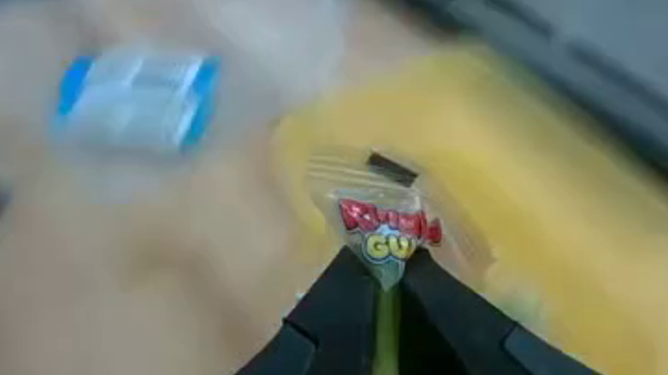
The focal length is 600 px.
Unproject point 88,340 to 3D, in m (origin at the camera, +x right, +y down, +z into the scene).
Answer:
(-0.115, 0.072, 0.284)

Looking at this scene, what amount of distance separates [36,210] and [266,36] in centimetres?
19.2

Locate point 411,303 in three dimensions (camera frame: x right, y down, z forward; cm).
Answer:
(1.1, 1.7, 8.8)

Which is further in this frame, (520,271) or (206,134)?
(206,134)

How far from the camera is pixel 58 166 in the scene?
1.154 feet

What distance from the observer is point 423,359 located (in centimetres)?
8.3

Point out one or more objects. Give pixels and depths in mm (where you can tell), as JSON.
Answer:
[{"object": "small red-and-yellow wrapped candy", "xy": [385, 227]}, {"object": "yellow tub", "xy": [544, 219], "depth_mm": 322}]

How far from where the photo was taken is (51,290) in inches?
11.86

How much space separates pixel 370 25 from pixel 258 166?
151 millimetres

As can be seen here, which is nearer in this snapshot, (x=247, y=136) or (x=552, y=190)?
(x=552, y=190)

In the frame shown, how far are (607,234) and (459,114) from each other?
104 mm

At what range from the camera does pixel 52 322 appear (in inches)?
11.43

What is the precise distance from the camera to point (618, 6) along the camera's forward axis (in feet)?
6.102

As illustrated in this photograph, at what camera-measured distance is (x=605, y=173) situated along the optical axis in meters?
0.278

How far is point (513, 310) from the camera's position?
0.293 meters

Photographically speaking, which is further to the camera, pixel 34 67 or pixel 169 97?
pixel 34 67

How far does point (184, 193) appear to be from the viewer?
33.9 cm

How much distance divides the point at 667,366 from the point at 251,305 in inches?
7.69
